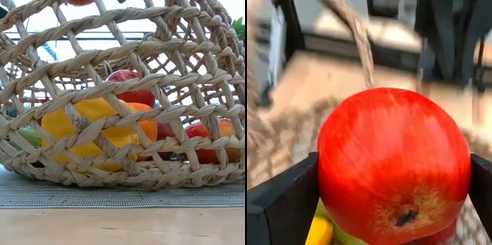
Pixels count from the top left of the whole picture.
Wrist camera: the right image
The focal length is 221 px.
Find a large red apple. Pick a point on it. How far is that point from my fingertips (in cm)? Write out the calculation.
Where the fingertips would meet: pixel (397, 162), depth ~ 10.9 cm
Large red apple: pixel (393, 163), depth ~ 7.9 cm
Forward = object depth - fingertip depth = 7.9 - 10.9 = -3.0 cm
Right of the fingertips ~ -0.4 cm
Down from the fingertips ~ -0.4 cm
Distance = sqrt(forward**2 + right**2 + down**2) = sqrt((-3.0)**2 + (-0.4)**2 + (-0.4)**2) = 3.1 cm
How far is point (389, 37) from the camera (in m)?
0.574
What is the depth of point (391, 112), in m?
0.089
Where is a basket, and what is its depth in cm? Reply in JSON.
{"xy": [356, 34], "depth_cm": 19.0}
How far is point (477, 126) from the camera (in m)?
0.442
